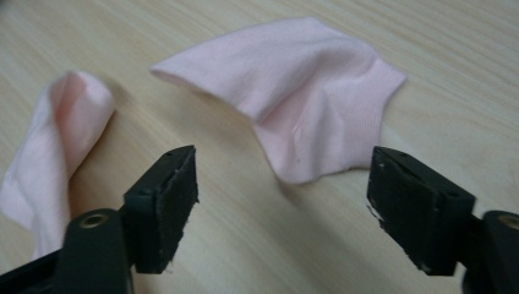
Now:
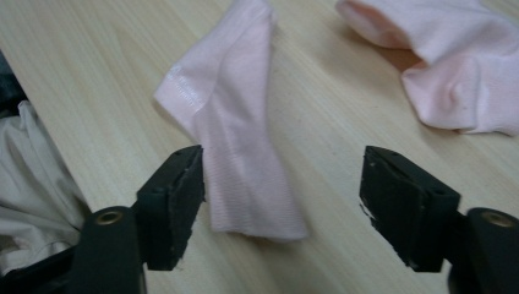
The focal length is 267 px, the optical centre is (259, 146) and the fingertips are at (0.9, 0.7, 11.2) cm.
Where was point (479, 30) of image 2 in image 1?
[310, 64]
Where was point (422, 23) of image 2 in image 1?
[235, 78]
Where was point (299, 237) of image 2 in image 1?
out of view
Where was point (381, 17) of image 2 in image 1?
[188, 83]
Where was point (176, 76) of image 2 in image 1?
[11, 182]
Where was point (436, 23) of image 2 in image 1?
[252, 74]
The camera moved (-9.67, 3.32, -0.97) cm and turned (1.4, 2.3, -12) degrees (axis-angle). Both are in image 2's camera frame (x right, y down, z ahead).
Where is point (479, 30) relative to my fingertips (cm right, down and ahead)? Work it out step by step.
In image 1: (310, 64)
Lens distortion: small
Without the rotation = (310, 64) rotated by (-1.4, -2.3, 12) degrees = (314, 83)
Parallax in x = 314 − 479 = -165 px
Pixels from centre = 314 − 259 = 55 px
Depth = (focal length × move right − pixels from centre × move ahead) / parallax = (267 × (-9.67) − 55 × (-0.97)) / (-165) = (-2581.89 − (-53.35)) / (-165) = -2528.54 / (-165) = 15.3 cm
Right of the camera ≈ 12.7 cm
Down from the camera ≈ -6.8 cm
Offset = (right, down, depth) − fingertips = (12.7, -6.8, 15.3) − (0.9, 0.7, 11.2) = (11.8, -7.5, 4.1) cm
Between the fingers? no
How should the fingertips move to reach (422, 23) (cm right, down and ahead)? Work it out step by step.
In image 1: (235, 78)
Lens distortion: small
Without the rotation = (235, 78) rotated by (-1.4, -2.3, 12) degrees = (238, 80)
Parallax in x = 238 − 422 = -184 px
Pixels from centre = 238 − 259 = -21 px
Depth = (focal length × move right − pixels from centre × move ahead) / parallax = (267 × (-9.67) − (-21) × (-0.97)) / (-184) = (-2581.89 − 20.37) / (-184) = -2602.26 / (-184) = 14.1 cm
Right of the camera ≈ 8.8 cm
Down from the camera ≈ -6.6 cm
Offset = (right, down, depth) − fingertips = (8.8, -6.6, 14.1) − (0.9, 0.7, 11.2) = (7.9, -7.3, 2.9) cm
Between the fingers? no
